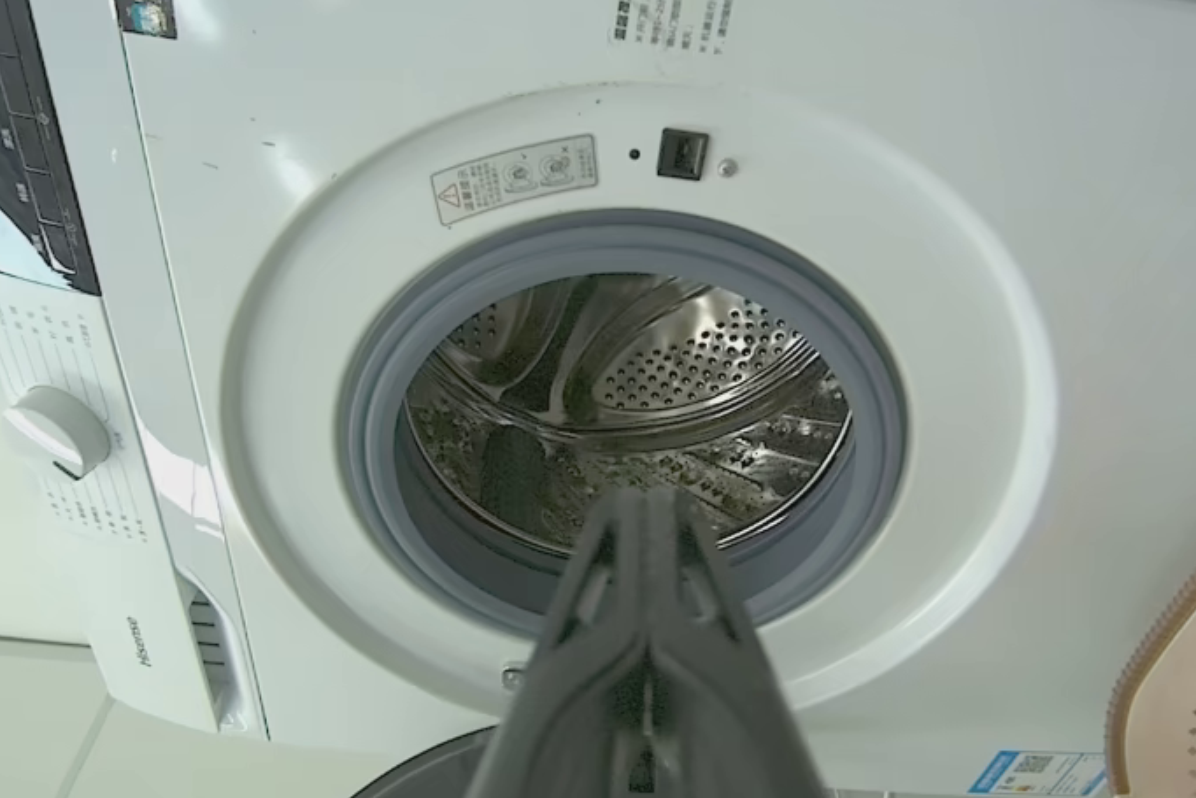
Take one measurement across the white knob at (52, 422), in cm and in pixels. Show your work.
Actual size ≈ 5.4 cm
Edges: (26, 392), (92, 469)
Size in the image = √((92 - 26)² + (469 - 392)²) = 101 px
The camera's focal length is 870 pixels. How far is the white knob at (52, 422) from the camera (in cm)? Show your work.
Depth = focal length × actual size / size in the image = 870 × 5.4 / 101 = 46.5 cm
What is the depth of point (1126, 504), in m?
0.530
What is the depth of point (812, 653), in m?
0.649
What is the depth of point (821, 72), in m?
0.365
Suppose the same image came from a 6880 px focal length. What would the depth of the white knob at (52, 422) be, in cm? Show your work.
Depth = focal length × actual size / size in the image = 6880 × 5.4 / 101 = 367.8 cm
